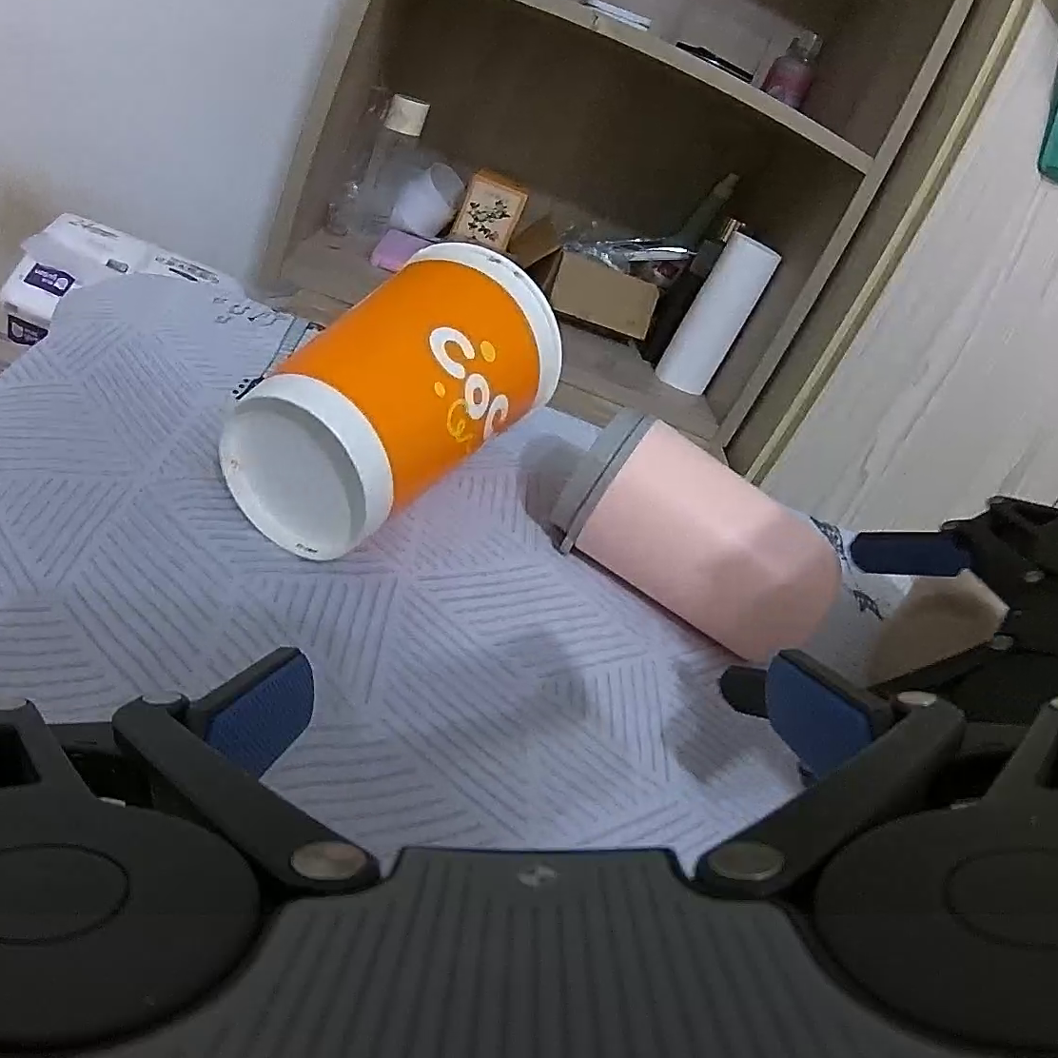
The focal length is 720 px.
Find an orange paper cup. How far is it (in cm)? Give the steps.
Pixel: (446, 355)
Endpoints: (333, 324), (445, 472)
Apparent size = sqrt((445 - 333)^2 + (472 - 324)^2) = 186 px
Actual size ≈ 6.4 cm
Depth = focal length * actual size / apparent size = 720 * 6.4 / 186 = 24.8 cm
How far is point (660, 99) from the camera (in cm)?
75.8
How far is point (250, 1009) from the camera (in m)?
0.040
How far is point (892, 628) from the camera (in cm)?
29.0
